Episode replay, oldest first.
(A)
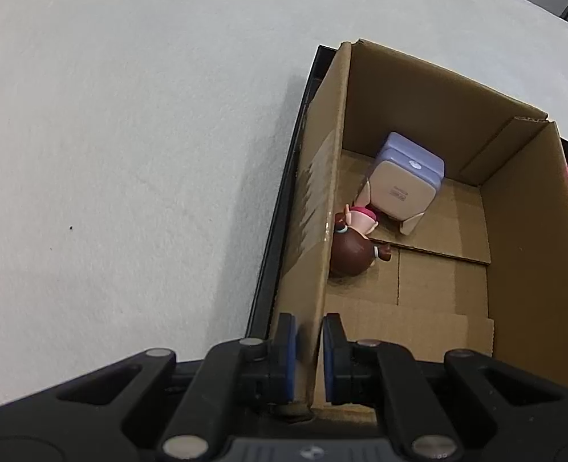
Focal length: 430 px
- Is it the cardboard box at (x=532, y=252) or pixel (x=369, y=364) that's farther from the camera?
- the cardboard box at (x=532, y=252)
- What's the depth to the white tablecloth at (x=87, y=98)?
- 295 mm
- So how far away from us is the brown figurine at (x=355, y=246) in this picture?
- 245 mm
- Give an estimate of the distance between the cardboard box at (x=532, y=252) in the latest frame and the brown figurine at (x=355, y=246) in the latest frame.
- 118 mm
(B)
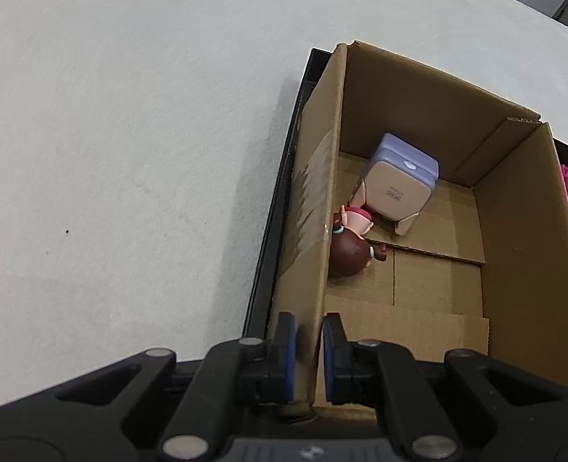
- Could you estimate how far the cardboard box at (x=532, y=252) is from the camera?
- 242 mm
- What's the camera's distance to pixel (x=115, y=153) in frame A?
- 278 mm
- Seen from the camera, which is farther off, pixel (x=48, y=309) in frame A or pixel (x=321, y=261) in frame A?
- pixel (x=48, y=309) in frame A
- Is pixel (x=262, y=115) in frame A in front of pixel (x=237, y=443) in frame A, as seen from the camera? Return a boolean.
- false
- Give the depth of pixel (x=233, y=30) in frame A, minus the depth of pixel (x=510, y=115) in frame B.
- 110 mm
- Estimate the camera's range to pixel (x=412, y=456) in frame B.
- 57 mm
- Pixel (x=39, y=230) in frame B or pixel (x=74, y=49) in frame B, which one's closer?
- pixel (x=39, y=230) in frame B
